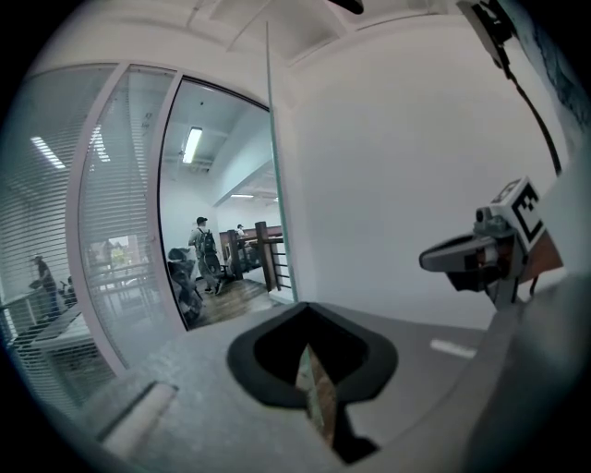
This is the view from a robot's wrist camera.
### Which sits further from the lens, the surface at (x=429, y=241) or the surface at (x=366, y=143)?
the surface at (x=366, y=143)

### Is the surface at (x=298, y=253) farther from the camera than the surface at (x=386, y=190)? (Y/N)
Y

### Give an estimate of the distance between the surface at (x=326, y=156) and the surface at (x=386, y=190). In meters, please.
0.563 m

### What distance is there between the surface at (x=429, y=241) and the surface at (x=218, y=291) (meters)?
3.171 m

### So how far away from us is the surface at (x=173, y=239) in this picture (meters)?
2.695 m

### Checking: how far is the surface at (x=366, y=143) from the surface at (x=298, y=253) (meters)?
1.015 m

